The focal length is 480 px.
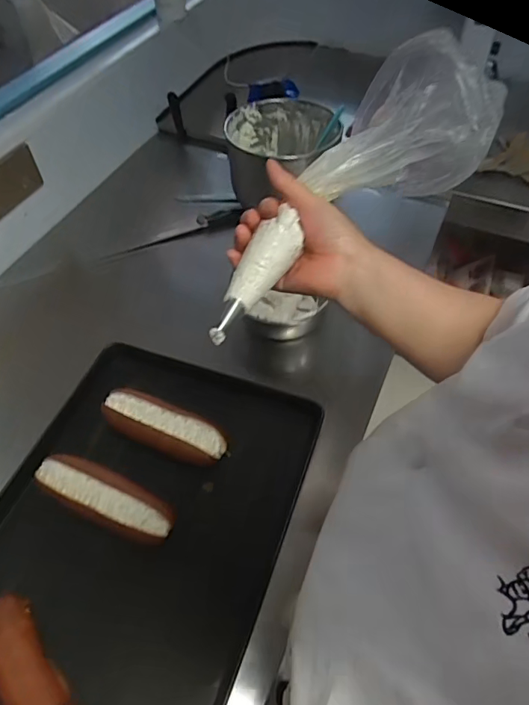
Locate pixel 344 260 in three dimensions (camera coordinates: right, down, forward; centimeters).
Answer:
(6.7, -7.8, 41.1)

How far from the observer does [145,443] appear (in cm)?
74.0

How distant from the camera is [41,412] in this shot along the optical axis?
1192mm

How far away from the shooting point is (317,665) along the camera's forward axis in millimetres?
258

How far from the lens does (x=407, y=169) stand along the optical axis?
467 mm

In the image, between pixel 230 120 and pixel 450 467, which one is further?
pixel 230 120

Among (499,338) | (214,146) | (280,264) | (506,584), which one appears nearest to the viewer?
(506,584)

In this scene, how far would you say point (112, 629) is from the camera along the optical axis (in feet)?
1.961

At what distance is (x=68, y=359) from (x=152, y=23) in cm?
109.2

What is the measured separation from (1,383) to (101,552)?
0.657 m

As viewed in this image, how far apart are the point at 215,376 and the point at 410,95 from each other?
50.8 cm

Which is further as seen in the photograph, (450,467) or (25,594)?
(25,594)

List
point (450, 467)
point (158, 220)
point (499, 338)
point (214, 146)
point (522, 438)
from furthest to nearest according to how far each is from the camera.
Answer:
1. point (214, 146)
2. point (158, 220)
3. point (499, 338)
4. point (450, 467)
5. point (522, 438)

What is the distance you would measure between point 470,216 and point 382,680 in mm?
1161

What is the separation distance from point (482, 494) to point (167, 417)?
1.825ft

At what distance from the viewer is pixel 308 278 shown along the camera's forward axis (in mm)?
429

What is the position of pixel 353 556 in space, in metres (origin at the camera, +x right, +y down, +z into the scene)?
(0.054, 0.124, 0.295)

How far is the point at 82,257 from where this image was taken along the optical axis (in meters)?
1.114

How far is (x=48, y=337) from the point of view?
45.71 inches

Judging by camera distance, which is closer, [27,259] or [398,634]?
[398,634]

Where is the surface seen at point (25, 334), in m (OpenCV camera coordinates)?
(-0.553, -0.041, 1.123)

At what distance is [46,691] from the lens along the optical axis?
1.788ft
